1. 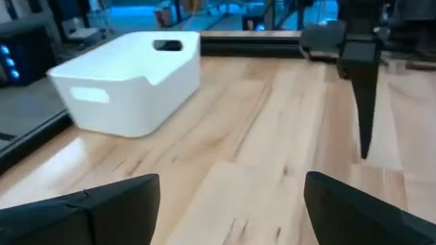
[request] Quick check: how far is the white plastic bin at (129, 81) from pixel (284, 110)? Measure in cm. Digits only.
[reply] 20.1
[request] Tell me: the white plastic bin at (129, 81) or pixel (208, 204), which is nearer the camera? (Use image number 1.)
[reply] pixel (208, 204)
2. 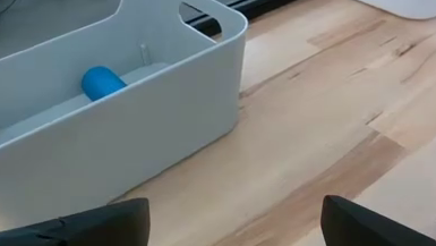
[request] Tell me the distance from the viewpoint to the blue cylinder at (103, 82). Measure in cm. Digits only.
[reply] 30.8
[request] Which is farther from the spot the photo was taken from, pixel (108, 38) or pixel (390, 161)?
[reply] pixel (108, 38)
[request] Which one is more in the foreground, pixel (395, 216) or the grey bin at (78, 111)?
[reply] grey bin at (78, 111)
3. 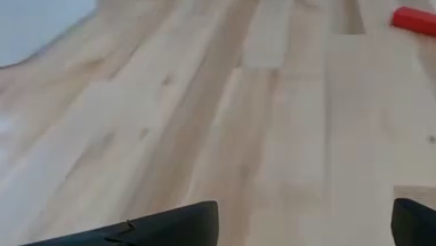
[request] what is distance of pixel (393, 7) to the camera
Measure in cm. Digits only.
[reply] 44.8
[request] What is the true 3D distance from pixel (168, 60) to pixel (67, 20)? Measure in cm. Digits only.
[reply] 16.7
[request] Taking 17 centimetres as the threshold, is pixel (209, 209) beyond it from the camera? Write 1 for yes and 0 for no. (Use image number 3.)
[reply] 0
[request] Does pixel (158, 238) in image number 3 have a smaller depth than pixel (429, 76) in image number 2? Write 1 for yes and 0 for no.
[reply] 1
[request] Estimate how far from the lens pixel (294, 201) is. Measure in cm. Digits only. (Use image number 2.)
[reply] 23.3
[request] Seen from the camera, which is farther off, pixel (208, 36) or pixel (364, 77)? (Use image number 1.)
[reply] pixel (208, 36)
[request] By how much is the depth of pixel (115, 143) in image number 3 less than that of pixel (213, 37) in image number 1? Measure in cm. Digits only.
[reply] 38.0
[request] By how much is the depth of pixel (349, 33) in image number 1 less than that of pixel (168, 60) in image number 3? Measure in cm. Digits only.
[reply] 15.7
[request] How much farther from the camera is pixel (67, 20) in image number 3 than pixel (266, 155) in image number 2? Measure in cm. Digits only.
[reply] 21.7
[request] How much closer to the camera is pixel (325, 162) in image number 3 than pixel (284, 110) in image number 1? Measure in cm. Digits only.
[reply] 16.6
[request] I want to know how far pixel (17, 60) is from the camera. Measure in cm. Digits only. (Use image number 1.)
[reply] 276.2
